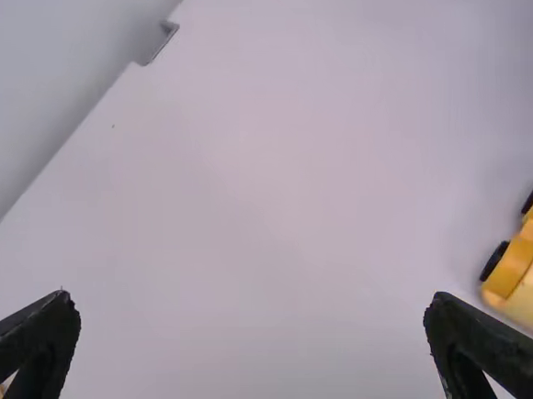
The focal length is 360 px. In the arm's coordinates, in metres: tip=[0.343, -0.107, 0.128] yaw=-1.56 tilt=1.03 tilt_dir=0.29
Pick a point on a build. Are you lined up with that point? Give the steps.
Build: pixel (509, 275)
Spot straight below the gripper: (357, 350)
Error right in the picture: about 0.087 m
Error up in the picture: about 0.030 m
Picture right, in the arm's axes = (cos(yaw), sin(yaw)) = (cos(-1.56), sin(-1.56)) = (0.011, -1.000)
Picture up, in the arm's axes = (-sin(yaw), cos(yaw)) = (1.000, 0.011)
Move = error right * picture right + error up * picture up = 0.087 * (0.011, -1.000) + 0.030 * (1.000, 0.011) = (0.031, -0.087) m
Target = tip + move = (0.343, -0.107) + (0.031, -0.087) = (0.374, -0.194) m
Distance to move = sqrt(0.031^2 + (-0.087)^2) = 0.092 m
Lined up (within 0.02 m)? 0.092 >= 0.02, so no
